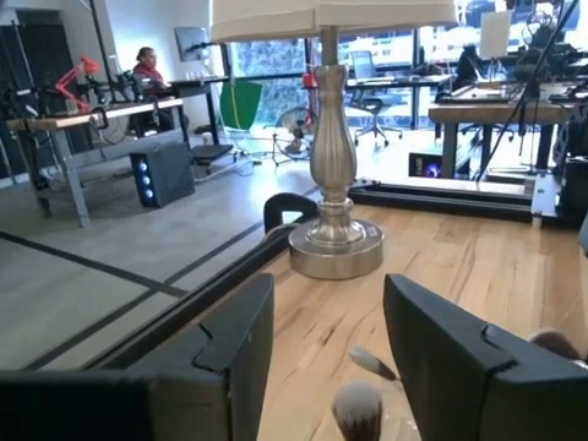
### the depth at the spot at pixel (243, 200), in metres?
Roughly 3.376 metres from the viewpoint.

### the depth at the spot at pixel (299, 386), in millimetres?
Somewhere near 328 millimetres.

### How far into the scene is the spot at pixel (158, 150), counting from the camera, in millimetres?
The depth is 3368 millimetres.

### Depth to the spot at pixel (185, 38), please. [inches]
Depth: 167.2 inches.

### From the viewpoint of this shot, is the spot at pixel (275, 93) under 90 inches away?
no

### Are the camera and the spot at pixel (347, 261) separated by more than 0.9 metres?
no

